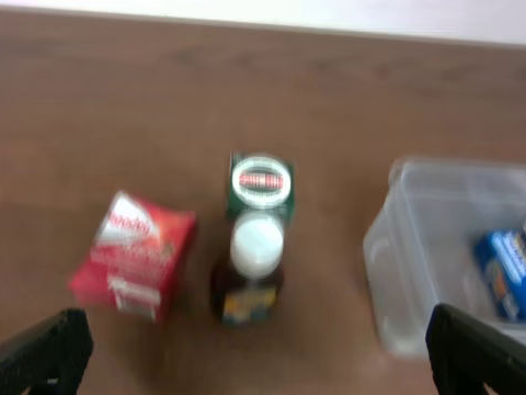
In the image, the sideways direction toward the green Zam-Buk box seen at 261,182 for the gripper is right.
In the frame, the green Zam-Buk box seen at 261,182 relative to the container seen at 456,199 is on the left.
